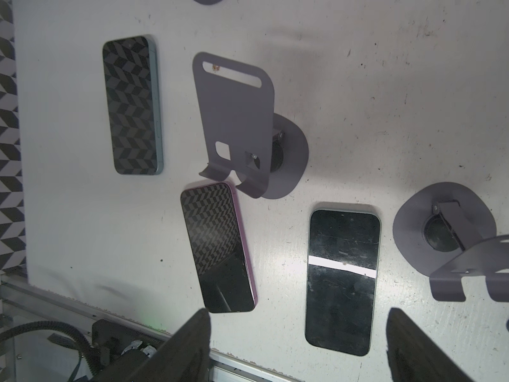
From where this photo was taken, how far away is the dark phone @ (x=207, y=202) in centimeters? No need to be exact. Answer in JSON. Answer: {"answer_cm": 25}
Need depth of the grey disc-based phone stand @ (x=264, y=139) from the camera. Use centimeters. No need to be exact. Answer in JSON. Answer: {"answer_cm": 16}
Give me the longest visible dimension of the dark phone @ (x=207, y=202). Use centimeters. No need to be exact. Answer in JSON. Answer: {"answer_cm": 15}
